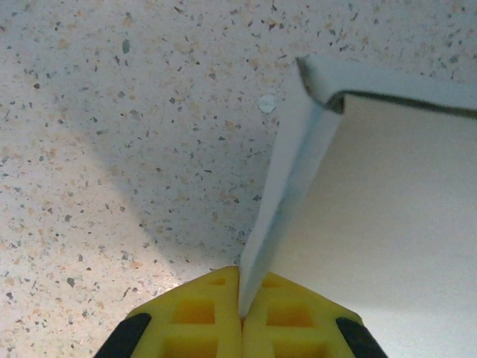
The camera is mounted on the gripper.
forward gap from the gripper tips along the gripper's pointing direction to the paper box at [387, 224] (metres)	0.027
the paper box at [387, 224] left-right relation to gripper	right
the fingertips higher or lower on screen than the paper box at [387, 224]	lower
